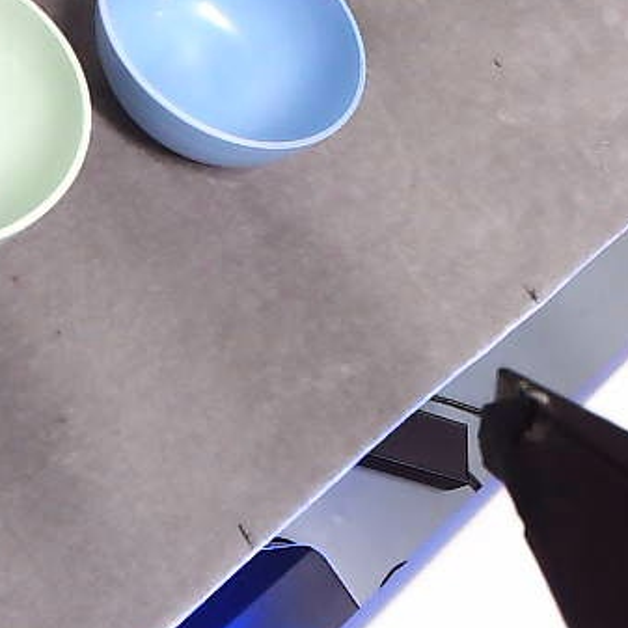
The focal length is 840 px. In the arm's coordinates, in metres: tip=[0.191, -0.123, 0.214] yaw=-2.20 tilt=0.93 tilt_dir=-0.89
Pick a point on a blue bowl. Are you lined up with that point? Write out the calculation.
Blue bowl: pixel (230, 34)
Going straight down, the gripper lands at: (14, 589)
Gap right in the image ≈ 0.082 m
Gap up in the image ≈ 0.277 m
Image right, in the arm's axes = (cos(yaw), sin(yaw)) = (cos(-2.20), sin(-2.20)) = (-0.589, -0.808)
Image up, in the arm's axes = (-sin(yaw), cos(yaw)) = (0.808, -0.589)
Move = gap right × image right + gap up × image up = 0.082 × (-0.589, -0.808) + 0.277 × (0.808, -0.589) = (0.176, -0.229) m
Target = tip + move = (0.191, -0.123) + (0.176, -0.229) = (0.367, -0.352) m
Distance to move = √(0.176² + (-0.229)²) = 0.289 m
Lined up (within 0.02 m)? 0.289 ≥ 0.02, so no
